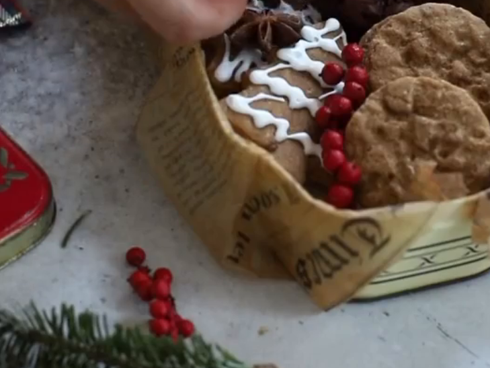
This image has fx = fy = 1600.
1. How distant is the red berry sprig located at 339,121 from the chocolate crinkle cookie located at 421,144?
~42 mm
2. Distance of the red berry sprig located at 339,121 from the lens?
~676 mm
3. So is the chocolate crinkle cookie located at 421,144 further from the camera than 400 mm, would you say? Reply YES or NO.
YES
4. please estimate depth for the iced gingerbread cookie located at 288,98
~677 mm
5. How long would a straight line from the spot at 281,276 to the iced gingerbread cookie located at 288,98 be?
~76 mm
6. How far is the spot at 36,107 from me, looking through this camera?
~733 mm
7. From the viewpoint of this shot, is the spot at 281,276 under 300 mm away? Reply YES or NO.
NO
